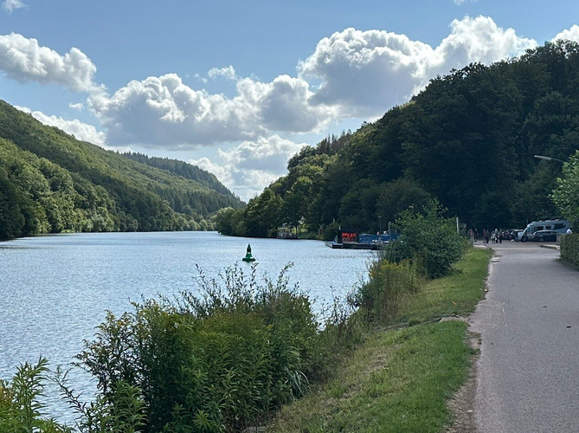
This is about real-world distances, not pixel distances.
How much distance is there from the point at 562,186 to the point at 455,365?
23692 millimetres

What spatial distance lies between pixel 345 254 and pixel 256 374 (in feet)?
185

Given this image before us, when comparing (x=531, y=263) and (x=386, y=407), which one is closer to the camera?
(x=386, y=407)

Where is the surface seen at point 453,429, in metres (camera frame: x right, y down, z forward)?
(1.40, 1.83, 6.66)

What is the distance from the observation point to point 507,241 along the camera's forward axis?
244 feet

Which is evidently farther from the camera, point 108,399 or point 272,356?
point 272,356

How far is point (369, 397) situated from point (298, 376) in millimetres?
2095

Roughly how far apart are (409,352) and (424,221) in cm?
1809

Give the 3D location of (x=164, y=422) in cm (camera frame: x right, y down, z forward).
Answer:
(-132, 219, 854)

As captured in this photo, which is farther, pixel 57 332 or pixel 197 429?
pixel 57 332

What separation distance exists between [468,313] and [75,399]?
8990 mm

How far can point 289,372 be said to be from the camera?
33.4 feet

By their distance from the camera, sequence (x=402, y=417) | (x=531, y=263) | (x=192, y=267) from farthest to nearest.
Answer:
1. (x=192, y=267)
2. (x=531, y=263)
3. (x=402, y=417)

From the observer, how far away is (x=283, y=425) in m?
8.16

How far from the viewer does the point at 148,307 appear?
30.2 feet

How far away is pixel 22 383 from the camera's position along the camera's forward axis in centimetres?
565

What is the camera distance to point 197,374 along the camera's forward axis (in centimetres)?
812

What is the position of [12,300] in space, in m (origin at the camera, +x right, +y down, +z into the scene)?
(-8.75, 2.66, 25.99)

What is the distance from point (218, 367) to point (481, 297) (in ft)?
36.0

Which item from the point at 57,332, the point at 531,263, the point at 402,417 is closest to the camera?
the point at 402,417

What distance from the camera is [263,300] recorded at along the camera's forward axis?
1321 centimetres

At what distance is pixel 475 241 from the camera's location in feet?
251

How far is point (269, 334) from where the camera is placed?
34.2 feet
